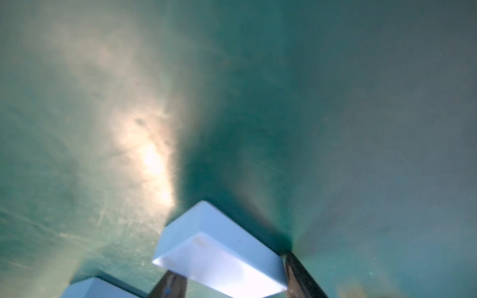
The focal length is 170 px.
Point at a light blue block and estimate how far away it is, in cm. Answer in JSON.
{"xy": [206, 248], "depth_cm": 6.1}
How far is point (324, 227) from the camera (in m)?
0.08
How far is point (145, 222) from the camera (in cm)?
7.3
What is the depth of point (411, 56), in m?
0.04
